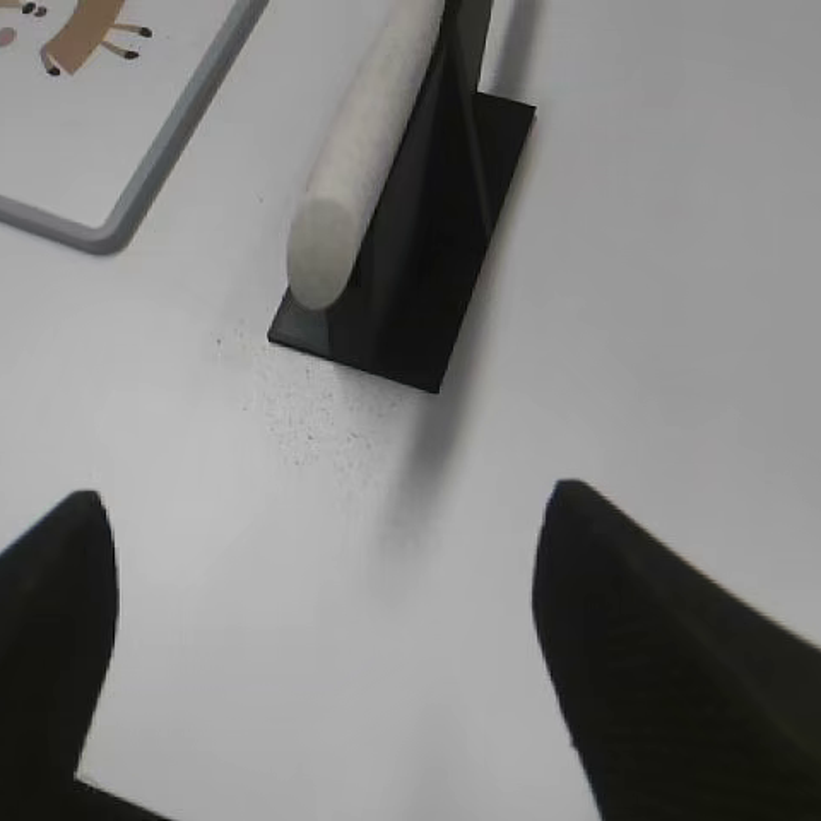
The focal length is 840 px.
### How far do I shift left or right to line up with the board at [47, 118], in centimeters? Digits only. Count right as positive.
-13.0

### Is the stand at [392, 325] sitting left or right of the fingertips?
right

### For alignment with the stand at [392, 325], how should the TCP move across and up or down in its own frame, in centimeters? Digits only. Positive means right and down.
3.2, 5.5

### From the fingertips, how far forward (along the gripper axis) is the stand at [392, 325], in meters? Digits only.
0.237

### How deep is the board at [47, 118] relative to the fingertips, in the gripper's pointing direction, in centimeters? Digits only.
32.7

